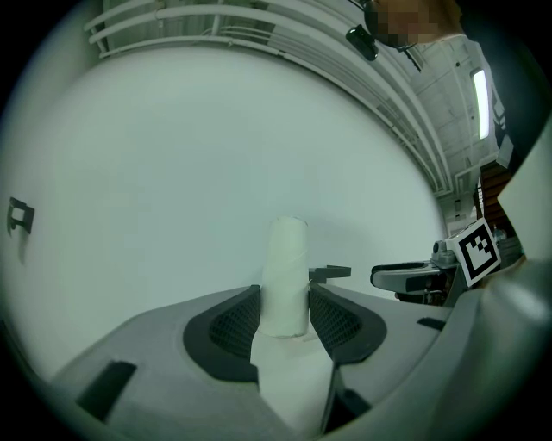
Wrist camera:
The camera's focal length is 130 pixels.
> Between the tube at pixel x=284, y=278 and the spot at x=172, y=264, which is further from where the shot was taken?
The spot at x=172, y=264.
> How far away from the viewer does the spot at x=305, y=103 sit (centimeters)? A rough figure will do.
Approximately 57cm.
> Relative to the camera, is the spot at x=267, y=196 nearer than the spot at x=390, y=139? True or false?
True.
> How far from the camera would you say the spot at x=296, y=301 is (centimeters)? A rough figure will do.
Approximately 9cm.
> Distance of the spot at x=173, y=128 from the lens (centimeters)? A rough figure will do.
Approximately 28cm.
